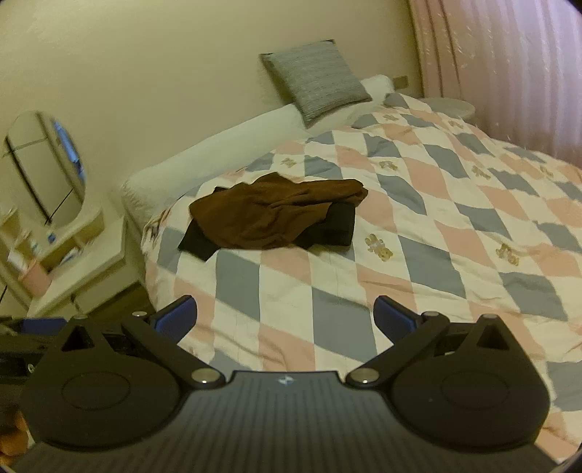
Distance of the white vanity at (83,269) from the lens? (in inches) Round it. The camera is 33 inches from the white vanity at (83,269).
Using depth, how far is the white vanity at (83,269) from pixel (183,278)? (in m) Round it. Around 0.55 metres, point to point.
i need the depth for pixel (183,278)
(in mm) I'd say 672 millimetres.
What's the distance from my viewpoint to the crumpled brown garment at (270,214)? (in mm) Estimated at 636 millimetres.
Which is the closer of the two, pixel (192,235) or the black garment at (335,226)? The black garment at (335,226) is the nearer one.
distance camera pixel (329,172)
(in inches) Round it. 33 inches, roughly.
